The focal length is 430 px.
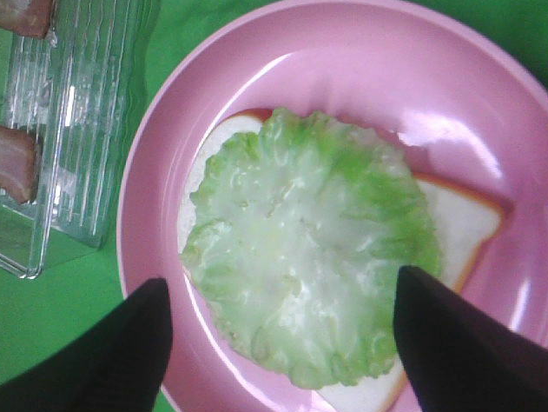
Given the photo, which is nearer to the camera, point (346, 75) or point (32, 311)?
point (346, 75)

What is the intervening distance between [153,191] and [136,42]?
0.304ft

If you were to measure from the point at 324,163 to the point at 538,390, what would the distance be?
121 millimetres

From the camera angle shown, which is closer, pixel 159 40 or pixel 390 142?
pixel 390 142

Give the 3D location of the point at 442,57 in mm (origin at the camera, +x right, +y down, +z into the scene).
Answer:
(62, -54, 158)

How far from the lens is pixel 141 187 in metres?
0.227

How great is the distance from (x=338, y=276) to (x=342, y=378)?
4.3 centimetres

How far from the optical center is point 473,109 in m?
0.162

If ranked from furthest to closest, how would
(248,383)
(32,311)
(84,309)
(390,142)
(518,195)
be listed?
(32,311) → (84,309) → (248,383) → (390,142) → (518,195)

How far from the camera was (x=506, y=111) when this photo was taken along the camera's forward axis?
151 millimetres

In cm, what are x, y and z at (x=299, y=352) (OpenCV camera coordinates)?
(1.1, 6.3, 19.0)

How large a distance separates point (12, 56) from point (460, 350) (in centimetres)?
34.2

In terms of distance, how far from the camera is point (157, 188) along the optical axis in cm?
23.0

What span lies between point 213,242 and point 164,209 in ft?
0.140

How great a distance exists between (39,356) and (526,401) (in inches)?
13.46

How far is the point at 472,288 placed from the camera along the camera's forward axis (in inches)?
6.92

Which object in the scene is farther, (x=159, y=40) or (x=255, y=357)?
(x=159, y=40)

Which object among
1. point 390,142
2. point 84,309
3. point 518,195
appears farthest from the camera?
point 84,309

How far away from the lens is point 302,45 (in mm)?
190

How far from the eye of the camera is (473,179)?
16.8 centimetres

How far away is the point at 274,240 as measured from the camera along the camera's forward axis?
0.628 feet

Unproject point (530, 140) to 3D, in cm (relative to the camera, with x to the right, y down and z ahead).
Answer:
(8.7, -2.2, 14.8)

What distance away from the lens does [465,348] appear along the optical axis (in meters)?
0.081
